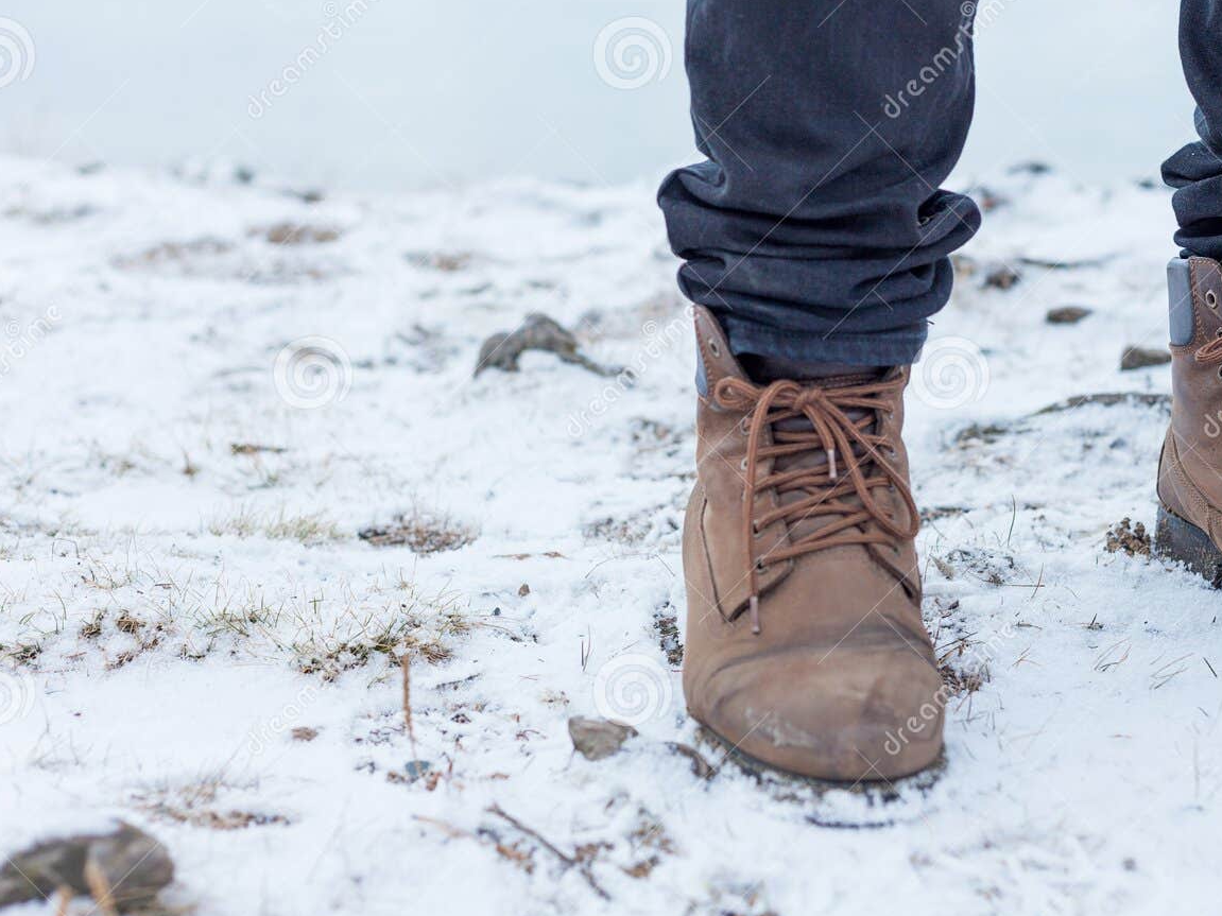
Operator: width of the brown leather boot at pixel (x=806, y=573)?
Robot: 10.5 cm
Operator: Let me know the length of the boot toe at pixel (x=833, y=712).
Robot: 10.4 cm
